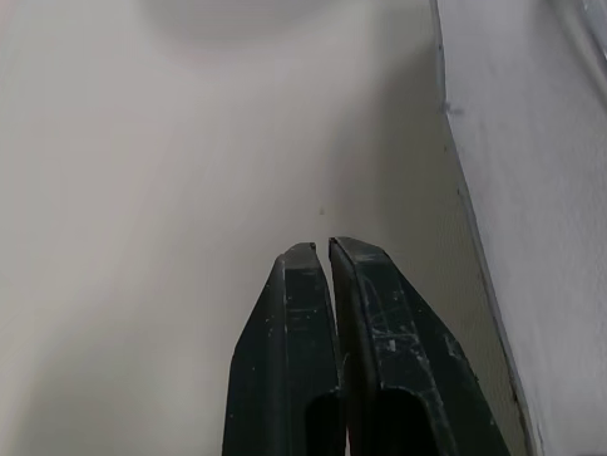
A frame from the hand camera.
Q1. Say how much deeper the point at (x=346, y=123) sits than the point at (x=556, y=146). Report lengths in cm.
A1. 3

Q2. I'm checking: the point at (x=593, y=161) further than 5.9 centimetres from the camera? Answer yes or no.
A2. yes

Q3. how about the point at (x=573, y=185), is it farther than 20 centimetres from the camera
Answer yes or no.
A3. no

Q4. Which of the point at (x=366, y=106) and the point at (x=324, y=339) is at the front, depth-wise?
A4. point at (x=324, y=339)

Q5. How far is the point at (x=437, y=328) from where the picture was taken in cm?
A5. 7

